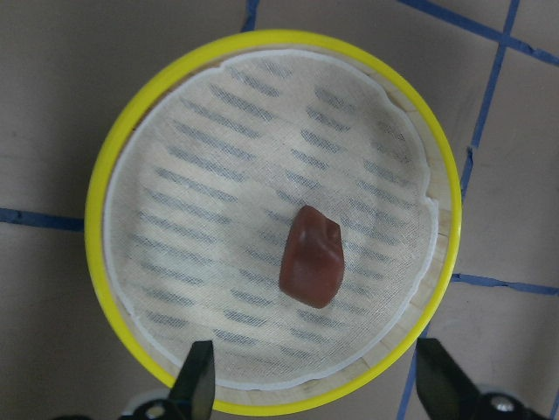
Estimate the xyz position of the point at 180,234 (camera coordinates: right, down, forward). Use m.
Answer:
(-0.061, 0.014, 0.244)

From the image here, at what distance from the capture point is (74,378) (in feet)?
1.079

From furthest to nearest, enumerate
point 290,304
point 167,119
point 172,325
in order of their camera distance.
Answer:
1. point 290,304
2. point 172,325
3. point 167,119

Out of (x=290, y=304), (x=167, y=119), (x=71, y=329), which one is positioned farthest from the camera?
(x=71, y=329)

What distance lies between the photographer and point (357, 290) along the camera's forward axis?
28.8 cm

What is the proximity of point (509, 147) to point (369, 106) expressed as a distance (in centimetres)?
23.8

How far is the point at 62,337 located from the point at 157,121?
0.208 m

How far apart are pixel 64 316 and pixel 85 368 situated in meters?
0.049

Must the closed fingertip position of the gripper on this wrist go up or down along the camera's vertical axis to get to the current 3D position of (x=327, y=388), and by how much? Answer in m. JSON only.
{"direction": "down", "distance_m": 0.056}

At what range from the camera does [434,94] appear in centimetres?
37.7

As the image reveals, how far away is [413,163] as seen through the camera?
0.274 metres

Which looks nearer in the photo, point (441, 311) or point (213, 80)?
point (213, 80)

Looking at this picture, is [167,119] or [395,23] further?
[395,23]

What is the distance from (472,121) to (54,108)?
0.364 meters

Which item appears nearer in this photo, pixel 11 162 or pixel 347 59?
pixel 347 59

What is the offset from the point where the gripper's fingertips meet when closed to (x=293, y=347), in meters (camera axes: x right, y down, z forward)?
(-0.005, 0.037, 0.121)

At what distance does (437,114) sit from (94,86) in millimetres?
295

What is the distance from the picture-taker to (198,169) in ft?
0.782

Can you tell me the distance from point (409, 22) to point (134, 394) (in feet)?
1.313

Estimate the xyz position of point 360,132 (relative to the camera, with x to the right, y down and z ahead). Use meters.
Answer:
(0.051, -0.051, 0.264)

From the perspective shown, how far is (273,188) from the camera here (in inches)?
10.09

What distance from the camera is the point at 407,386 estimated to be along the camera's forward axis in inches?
17.16

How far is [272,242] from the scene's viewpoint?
26.3 cm

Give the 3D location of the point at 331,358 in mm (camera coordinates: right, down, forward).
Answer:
(34, 102, 282)

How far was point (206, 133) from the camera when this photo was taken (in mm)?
235

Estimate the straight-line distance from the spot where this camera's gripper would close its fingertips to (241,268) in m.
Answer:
0.109

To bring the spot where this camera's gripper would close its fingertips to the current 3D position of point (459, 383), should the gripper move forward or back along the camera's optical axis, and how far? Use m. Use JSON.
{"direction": "back", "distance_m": 0.042}
